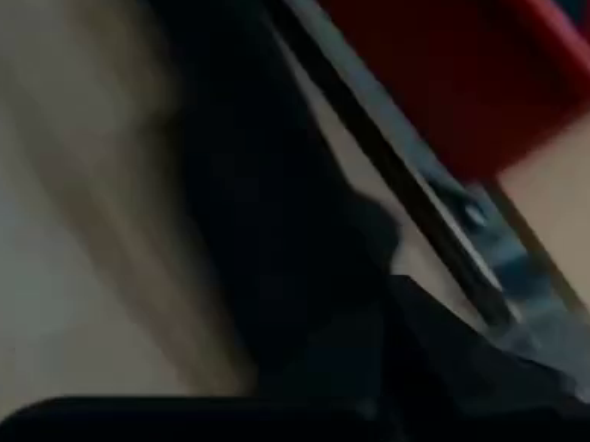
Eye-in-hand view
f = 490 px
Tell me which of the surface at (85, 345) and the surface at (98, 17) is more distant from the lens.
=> The surface at (98, 17)
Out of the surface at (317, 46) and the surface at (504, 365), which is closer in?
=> The surface at (504, 365)
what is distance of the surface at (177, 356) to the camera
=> 41.5 centimetres
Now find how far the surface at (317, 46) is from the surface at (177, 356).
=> 34.6 centimetres
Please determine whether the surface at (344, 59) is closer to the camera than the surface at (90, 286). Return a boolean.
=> False
